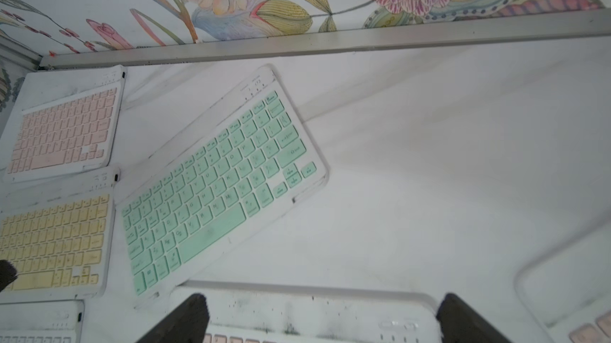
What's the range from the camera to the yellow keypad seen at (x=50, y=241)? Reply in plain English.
Roughly 321 mm from the viewpoint.
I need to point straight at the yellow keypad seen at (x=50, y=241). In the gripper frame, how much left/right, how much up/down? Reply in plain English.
Move the gripper 368 mm to the left and 131 mm down.
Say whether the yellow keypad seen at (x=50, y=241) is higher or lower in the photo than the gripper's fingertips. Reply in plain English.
In the photo, the yellow keypad seen at (x=50, y=241) appears higher than the gripper's fingertips.
